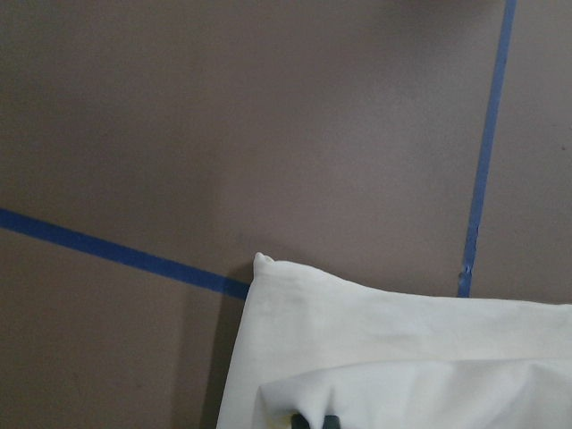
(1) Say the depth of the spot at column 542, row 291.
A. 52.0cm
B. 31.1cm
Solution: B
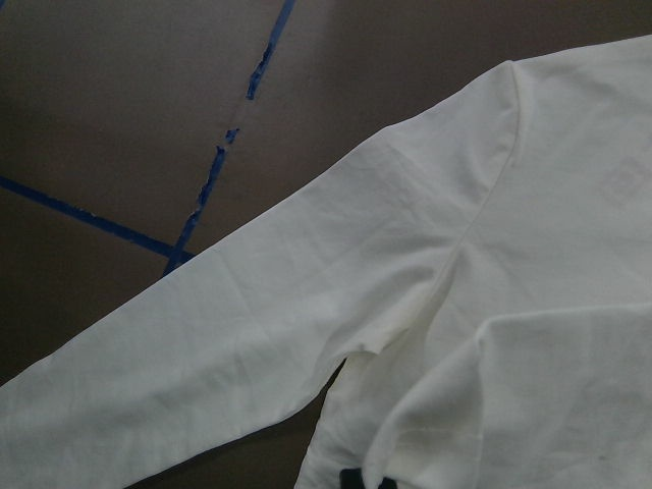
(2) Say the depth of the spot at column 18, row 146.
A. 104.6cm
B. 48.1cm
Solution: B
